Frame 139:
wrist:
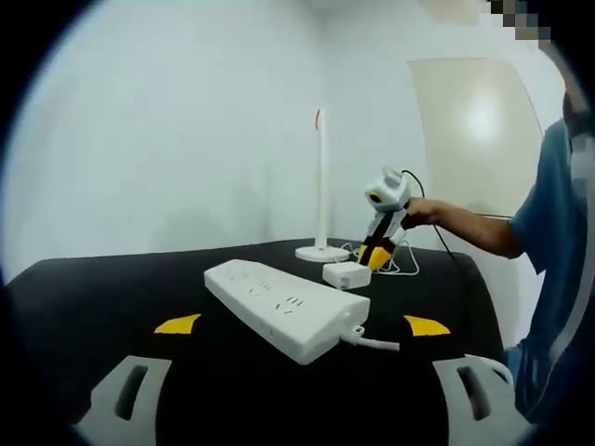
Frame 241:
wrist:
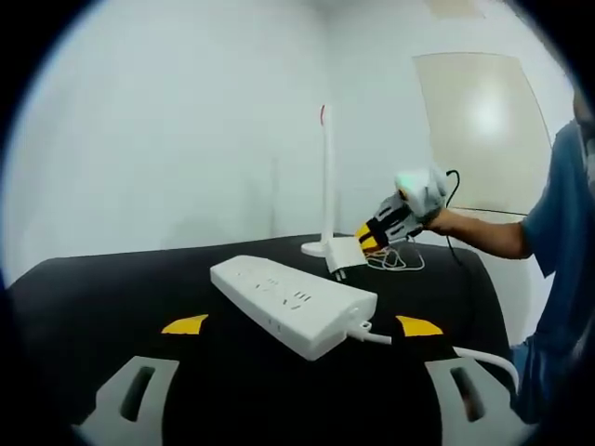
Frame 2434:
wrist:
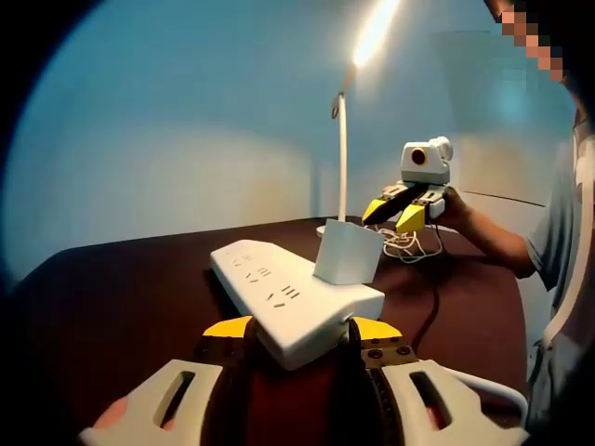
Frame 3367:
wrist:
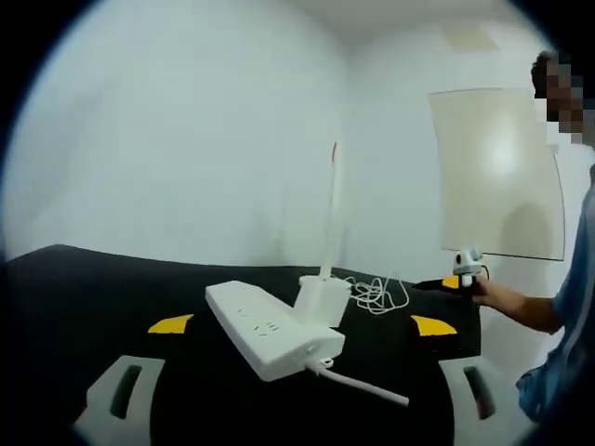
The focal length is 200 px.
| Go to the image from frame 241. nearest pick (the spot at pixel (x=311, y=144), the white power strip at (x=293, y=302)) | white power strip at (x=293, y=302) |
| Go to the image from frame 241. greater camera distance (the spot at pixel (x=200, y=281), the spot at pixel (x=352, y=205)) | spot at pixel (x=352, y=205) |
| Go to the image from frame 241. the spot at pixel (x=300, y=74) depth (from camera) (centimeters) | 76.1 |
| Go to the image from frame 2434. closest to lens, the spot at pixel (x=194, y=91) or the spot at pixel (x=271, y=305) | spot at pixel (x=271, y=305) |
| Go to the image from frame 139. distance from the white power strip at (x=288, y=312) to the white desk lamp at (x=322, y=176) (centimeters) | 44.0 |
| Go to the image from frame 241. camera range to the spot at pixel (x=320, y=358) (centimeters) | 12.3 |
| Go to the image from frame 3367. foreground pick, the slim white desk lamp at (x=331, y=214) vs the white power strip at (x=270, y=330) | white power strip |
